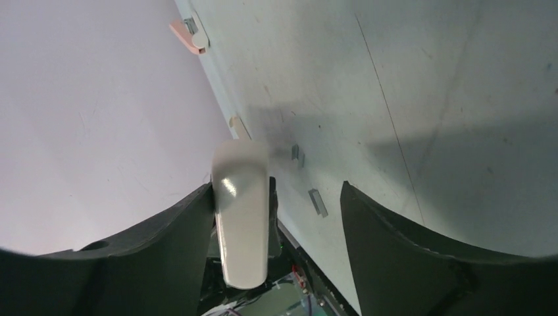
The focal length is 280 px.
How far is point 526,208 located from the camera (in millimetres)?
81

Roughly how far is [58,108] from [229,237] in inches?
30.58

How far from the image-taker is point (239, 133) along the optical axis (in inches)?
20.20

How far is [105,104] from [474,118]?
839 millimetres

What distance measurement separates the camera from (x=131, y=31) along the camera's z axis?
72.6cm

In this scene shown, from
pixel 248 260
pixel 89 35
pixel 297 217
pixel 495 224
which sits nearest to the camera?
pixel 495 224

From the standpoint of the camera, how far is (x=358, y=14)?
0.111 m

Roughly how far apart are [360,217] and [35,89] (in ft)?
2.851

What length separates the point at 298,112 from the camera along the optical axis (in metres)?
0.222

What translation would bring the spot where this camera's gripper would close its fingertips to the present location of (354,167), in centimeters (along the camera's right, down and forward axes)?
(4.6, -1.1, 2.3)

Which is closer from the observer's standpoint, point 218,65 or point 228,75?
point 228,75

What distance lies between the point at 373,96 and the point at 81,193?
85.5cm

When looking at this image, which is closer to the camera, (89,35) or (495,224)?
(495,224)

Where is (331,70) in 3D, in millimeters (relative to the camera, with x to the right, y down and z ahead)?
(26, -46, 148)

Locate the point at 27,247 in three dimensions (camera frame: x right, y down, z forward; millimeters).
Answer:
(-659, 233, 730)

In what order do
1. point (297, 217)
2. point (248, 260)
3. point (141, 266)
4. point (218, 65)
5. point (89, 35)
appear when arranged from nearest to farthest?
1. point (141, 266)
2. point (248, 260)
3. point (297, 217)
4. point (218, 65)
5. point (89, 35)

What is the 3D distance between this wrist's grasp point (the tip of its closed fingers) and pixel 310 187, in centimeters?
13.4

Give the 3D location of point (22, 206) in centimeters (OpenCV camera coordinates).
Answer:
(-65.8, 12.2, 71.2)

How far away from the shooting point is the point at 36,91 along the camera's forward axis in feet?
2.245

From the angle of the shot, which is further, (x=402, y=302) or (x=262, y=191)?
(x=262, y=191)

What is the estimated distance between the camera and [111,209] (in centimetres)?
77.7

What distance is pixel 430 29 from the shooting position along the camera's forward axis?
85mm

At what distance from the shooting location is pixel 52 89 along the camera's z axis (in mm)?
693

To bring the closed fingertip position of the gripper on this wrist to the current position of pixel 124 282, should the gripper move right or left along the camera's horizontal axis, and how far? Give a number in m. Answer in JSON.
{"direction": "left", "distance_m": 0.033}

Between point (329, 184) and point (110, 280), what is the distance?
183 millimetres

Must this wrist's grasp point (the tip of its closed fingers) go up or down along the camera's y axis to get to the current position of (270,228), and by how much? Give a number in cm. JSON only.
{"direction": "down", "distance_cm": 4.6}

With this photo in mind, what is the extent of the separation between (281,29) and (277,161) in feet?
0.685
